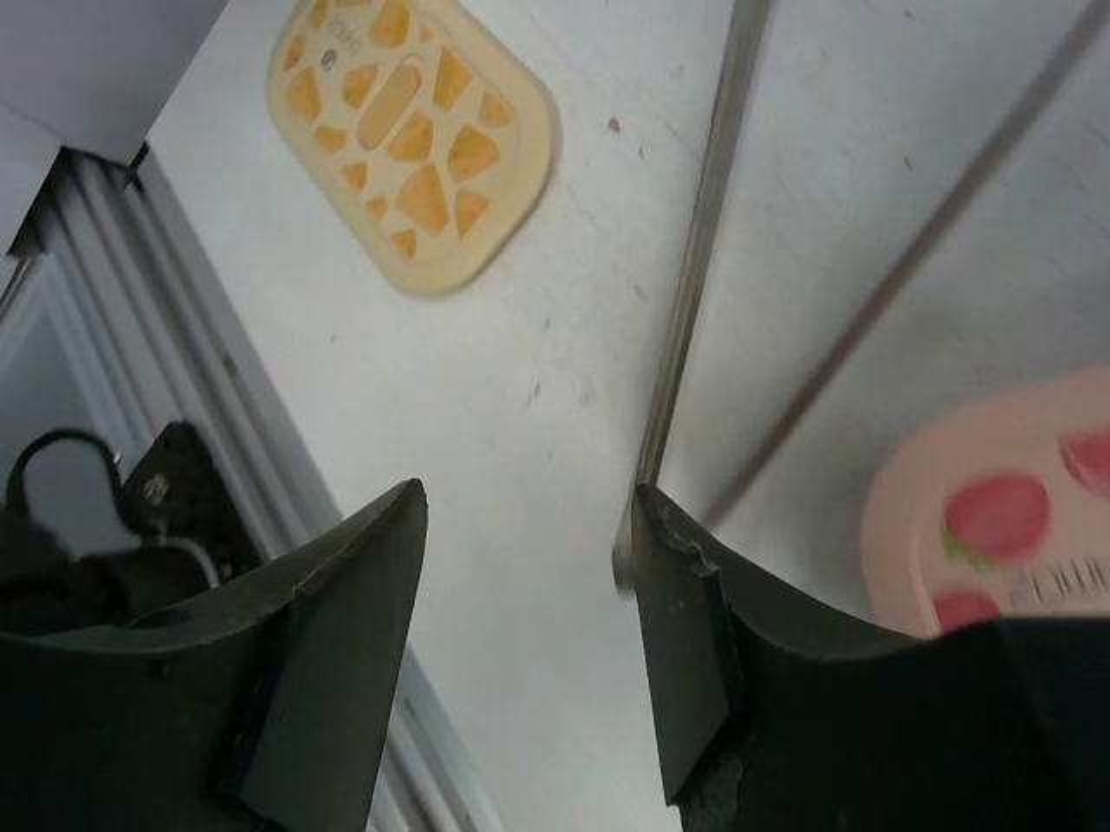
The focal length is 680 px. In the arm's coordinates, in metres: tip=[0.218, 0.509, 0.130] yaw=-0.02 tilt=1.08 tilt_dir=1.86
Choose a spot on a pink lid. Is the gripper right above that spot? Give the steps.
Pink lid: at (989, 519)
Spot straight below the gripper: (686, 503)
Gap right in the picture ≈ 0.089 m
Gap up in the picture ≈ -0.002 m
Picture right, in the arm's axes = (cos(yaw), sin(yaw)) = (cos(-0.02), sin(-0.02)) = (1.000, -0.020)
Picture up, in the arm's axes = (-sin(yaw), cos(yaw)) = (0.020, 1.000)
Move = gap right × picture right + gap up × picture up = 0.089 × (1.000, -0.020) + (-0.002) × (0.020, 1.000) = (0.089, -0.004) m
New position = tip + move = (0.218, 0.509) + (0.089, -0.004) = (0.307, 0.505) m
Distance to move = √(0.089² + (-0.004)²) = 0.089 m
Lined up (within 0.02 m)? 0.089 ≥ 0.02, so no
